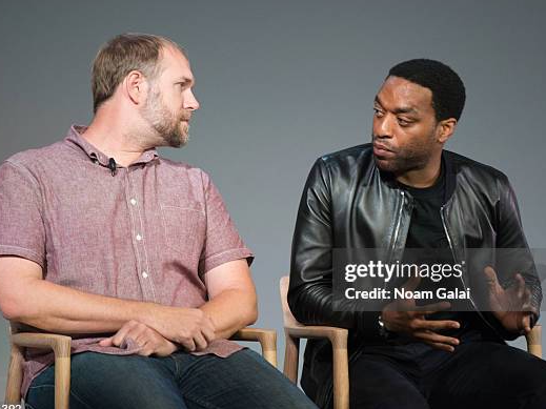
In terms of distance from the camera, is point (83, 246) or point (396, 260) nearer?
point (83, 246)

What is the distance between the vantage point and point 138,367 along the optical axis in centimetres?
544

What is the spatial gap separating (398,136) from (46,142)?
265 cm

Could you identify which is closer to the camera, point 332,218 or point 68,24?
point 332,218

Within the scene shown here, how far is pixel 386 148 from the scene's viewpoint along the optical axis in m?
6.88

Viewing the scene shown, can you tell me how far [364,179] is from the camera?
7062 millimetres

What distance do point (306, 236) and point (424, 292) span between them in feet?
1.60

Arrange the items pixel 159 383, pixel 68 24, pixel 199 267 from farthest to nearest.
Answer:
1. pixel 68 24
2. pixel 199 267
3. pixel 159 383

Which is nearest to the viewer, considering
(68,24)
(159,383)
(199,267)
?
(159,383)

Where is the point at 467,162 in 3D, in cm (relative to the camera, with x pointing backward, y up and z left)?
(-737, 15, -68)

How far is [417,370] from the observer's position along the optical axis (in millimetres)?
6632

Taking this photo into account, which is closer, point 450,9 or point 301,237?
point 301,237

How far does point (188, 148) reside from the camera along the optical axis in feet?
30.5

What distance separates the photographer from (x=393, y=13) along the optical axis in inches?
377

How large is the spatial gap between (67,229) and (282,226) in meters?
3.58

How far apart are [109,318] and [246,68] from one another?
397 centimetres

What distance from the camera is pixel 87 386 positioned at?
5.37 m

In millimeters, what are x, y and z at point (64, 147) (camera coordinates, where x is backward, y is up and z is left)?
(-6118, 165, 604)

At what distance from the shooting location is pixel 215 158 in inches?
368

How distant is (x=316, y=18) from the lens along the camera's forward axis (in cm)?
951

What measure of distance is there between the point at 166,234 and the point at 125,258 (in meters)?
0.21

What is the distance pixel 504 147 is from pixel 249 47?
1253 mm

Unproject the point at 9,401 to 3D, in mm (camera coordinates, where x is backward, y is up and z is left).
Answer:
(-6035, -563, 753)
